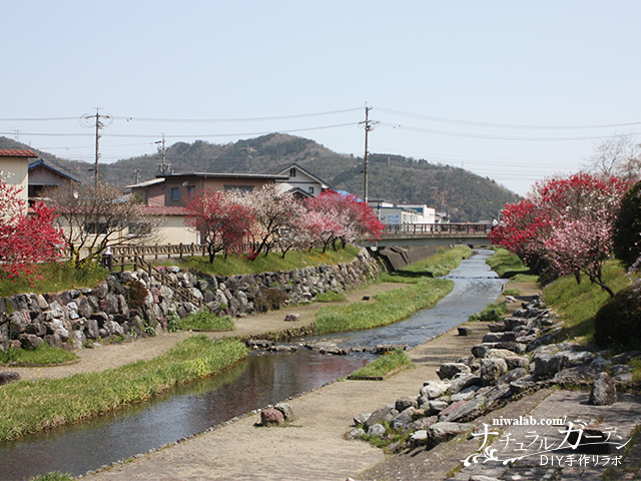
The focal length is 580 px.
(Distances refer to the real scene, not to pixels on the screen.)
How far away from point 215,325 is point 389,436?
18.9 metres

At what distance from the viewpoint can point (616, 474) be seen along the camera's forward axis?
779 cm

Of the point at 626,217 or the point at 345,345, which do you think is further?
the point at 345,345

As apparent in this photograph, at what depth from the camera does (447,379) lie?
18.2 m

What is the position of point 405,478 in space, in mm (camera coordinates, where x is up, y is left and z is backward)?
(-3978, -1415, -9656)

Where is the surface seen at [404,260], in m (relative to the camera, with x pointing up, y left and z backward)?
(-2.61, -11.17, -77.12)

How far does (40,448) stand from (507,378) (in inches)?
460

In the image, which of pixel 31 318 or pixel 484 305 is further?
pixel 484 305

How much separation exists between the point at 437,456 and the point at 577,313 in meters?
15.3

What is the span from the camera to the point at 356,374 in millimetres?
20484

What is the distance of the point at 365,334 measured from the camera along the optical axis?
105 feet

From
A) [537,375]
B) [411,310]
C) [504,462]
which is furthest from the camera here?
[411,310]

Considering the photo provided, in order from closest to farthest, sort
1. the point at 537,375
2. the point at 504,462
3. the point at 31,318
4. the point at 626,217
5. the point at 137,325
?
1. the point at 504,462
2. the point at 537,375
3. the point at 626,217
4. the point at 31,318
5. the point at 137,325

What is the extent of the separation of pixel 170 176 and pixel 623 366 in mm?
46234

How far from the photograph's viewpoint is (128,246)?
108ft

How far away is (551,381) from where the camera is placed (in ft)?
42.6

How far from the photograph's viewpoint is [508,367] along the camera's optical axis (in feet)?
52.1

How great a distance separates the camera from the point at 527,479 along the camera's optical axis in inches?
319

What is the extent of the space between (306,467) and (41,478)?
17.0 ft

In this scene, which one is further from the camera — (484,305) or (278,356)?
(484,305)

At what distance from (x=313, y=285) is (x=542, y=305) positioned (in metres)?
19.2

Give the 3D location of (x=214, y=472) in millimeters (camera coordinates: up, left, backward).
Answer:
(-4615, 2103, -11492)

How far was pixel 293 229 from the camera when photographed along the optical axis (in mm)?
49750
